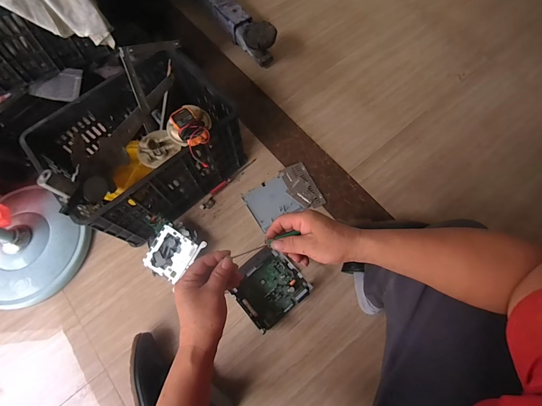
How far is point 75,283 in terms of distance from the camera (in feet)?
2.995

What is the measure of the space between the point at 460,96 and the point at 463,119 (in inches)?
4.11

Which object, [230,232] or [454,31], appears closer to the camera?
[230,232]

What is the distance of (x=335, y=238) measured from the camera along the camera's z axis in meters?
0.391

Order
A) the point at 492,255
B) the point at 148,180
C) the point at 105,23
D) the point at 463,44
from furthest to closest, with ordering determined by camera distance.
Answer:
the point at 463,44
the point at 105,23
the point at 148,180
the point at 492,255

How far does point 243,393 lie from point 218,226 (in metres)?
0.485

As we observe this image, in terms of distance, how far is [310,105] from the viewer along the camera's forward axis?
112.6 cm

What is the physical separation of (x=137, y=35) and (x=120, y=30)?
70 millimetres

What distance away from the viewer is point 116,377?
0.802 m

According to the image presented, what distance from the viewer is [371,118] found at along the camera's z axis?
112.0 centimetres

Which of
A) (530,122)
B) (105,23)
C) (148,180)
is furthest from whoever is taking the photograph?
(530,122)

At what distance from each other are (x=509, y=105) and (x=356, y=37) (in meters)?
0.638

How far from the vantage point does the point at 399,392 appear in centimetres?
49.8

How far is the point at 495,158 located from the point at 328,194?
60.1 centimetres

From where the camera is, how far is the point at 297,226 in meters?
0.416

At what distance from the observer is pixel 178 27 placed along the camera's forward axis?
129.3 cm

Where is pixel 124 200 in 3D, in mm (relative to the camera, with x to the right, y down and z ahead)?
(-370, -6, 736)

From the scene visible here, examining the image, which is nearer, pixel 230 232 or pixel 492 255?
pixel 492 255

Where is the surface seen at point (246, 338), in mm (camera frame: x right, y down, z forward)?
(-70, 392, 843)

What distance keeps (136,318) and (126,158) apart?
1.536 feet

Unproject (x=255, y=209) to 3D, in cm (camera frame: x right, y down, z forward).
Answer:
(-5.3, 2.0, 98.5)

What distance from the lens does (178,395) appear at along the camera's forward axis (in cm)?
33.7

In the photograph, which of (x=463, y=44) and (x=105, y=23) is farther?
(x=463, y=44)
